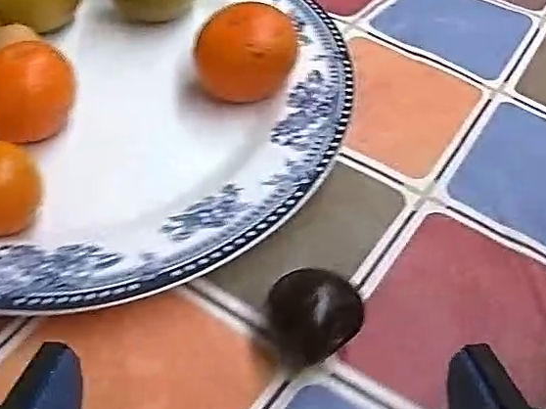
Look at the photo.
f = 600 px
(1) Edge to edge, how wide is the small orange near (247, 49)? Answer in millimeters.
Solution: About 39 millimeters
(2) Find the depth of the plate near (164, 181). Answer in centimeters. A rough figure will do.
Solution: About 21 centimeters
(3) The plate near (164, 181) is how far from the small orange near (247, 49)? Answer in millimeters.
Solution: About 57 millimeters
